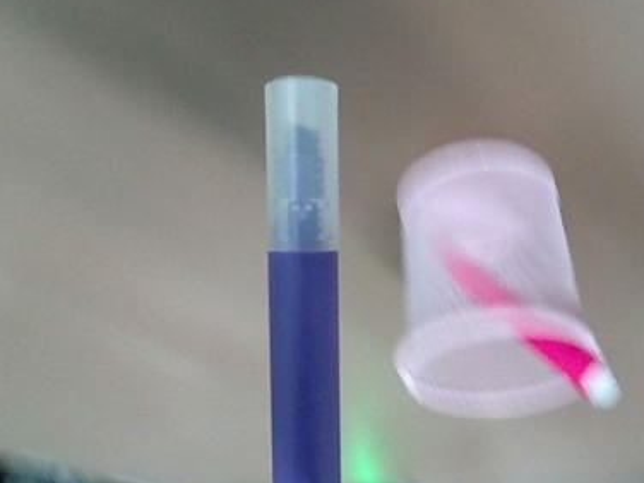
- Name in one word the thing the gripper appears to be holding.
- Pen
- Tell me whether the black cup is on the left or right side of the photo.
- Right side, but the cup is pale, not black.
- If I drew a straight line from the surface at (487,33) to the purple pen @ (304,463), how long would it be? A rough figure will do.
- approximately 8 inches
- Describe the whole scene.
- A purple pen or marker with a translucent cap stands upright in the view, rising from the bottom edge. To its right is a blurry, pale translucent cup with a pink, white-tipped stick-like item in it. The background is a plain brownish-beige surface with a small green glow near the bottom.
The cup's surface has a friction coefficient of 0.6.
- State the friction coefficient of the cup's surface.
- 0.6
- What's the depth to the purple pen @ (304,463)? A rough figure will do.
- approximately 5 inches
